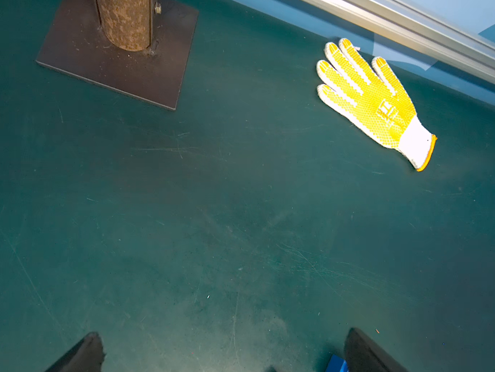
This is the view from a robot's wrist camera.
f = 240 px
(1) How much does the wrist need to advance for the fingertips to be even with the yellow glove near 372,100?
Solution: 12.8 inches.
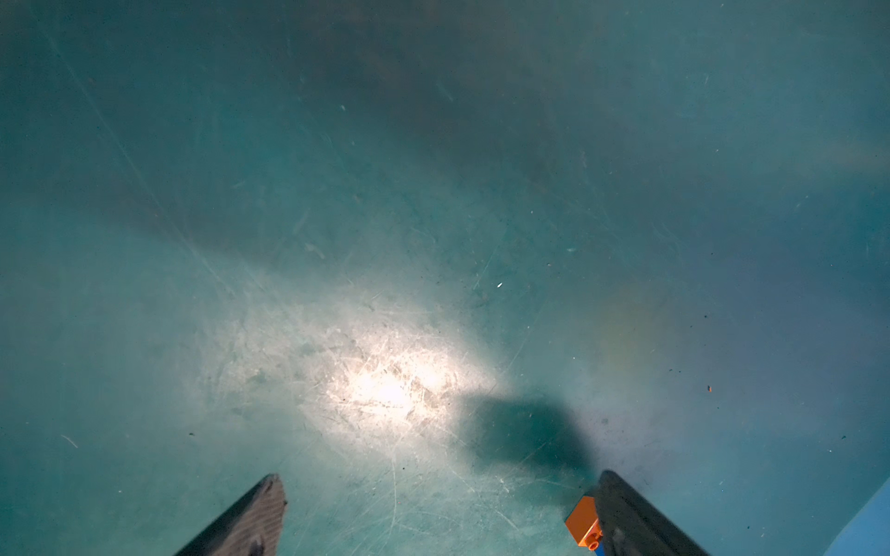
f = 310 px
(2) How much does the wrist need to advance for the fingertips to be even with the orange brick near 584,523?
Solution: 3.7 inches.
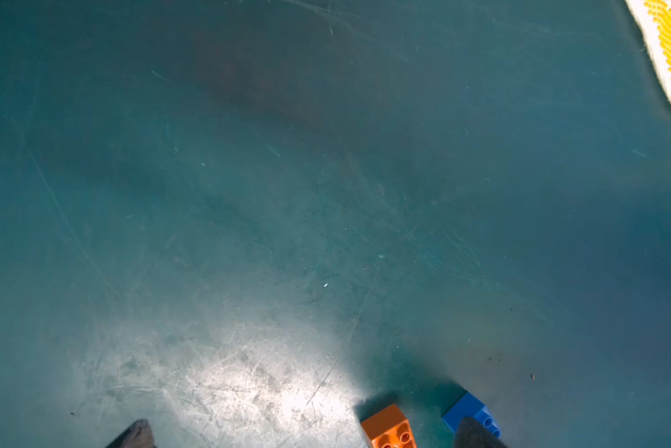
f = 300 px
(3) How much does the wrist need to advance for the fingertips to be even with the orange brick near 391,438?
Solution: 3.0 inches.
